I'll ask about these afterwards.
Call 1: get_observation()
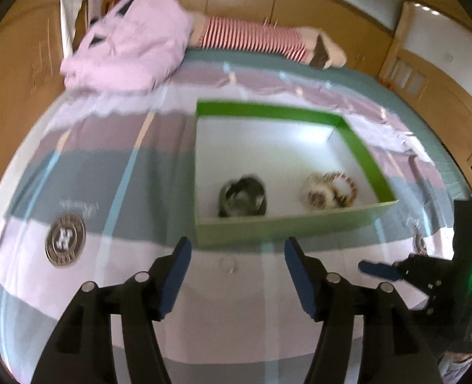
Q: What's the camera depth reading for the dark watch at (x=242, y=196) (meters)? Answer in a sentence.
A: By my estimate, the dark watch at (x=242, y=196) is 0.248 m from the camera.
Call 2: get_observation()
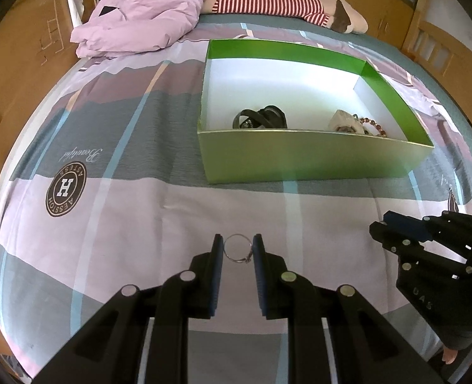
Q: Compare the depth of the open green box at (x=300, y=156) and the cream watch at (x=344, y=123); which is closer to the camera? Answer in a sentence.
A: Between the open green box at (x=300, y=156) and the cream watch at (x=344, y=123), the lens is nearest to the open green box.
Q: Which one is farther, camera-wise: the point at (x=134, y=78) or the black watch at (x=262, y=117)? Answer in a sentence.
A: Comparing how far the point at (x=134, y=78) and the black watch at (x=262, y=117) are from the camera, the farther is the point at (x=134, y=78).
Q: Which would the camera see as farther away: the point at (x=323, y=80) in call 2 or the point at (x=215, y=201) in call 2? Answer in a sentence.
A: Comparing the point at (x=323, y=80) in call 2 with the point at (x=215, y=201) in call 2, the object at greater depth is the point at (x=323, y=80) in call 2.
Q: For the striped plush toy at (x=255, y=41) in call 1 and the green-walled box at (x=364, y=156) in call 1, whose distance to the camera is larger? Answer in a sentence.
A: Depth comparison of the striped plush toy at (x=255, y=41) in call 1 and the green-walled box at (x=364, y=156) in call 1: the farther is the striped plush toy.
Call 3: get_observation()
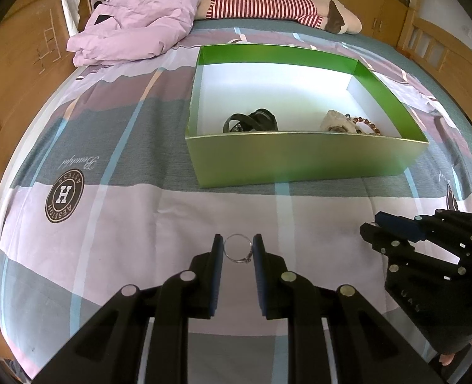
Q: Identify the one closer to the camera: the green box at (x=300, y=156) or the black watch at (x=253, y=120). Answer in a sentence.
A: From the camera's viewpoint, the closer of the green box at (x=300, y=156) and the black watch at (x=253, y=120) is the green box.
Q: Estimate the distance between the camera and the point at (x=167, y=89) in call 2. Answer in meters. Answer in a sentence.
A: From the lens, the point at (x=167, y=89) in call 2 is about 0.265 m away.
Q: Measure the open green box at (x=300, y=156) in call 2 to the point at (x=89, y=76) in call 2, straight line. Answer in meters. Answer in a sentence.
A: The straight-line distance between the open green box at (x=300, y=156) in call 2 and the point at (x=89, y=76) in call 2 is 0.540 m.
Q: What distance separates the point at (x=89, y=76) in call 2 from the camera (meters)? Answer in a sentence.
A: The point at (x=89, y=76) in call 2 lies at roughly 0.327 m from the camera.
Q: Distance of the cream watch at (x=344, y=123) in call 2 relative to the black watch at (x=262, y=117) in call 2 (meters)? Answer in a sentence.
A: The distance separating the black watch at (x=262, y=117) in call 2 and the cream watch at (x=344, y=123) in call 2 is roughly 0.096 m.
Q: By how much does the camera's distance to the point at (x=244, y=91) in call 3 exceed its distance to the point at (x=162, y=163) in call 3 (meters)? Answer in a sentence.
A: The point at (x=244, y=91) in call 3 is farther from the camera than the point at (x=162, y=163) in call 3 by 0.066 m.
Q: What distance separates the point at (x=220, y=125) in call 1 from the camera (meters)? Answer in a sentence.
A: From where the picture was taken, the point at (x=220, y=125) in call 1 is about 0.314 m away.
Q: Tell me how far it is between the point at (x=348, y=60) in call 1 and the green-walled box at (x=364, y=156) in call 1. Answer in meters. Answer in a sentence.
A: The vector from the point at (x=348, y=60) in call 1 to the green-walled box at (x=364, y=156) in call 1 has a length of 1.333 m.
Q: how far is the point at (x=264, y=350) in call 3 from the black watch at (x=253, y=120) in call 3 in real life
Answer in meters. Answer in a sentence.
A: From the black watch at (x=253, y=120) in call 3 to the point at (x=264, y=350) in call 3 it is 0.231 m.
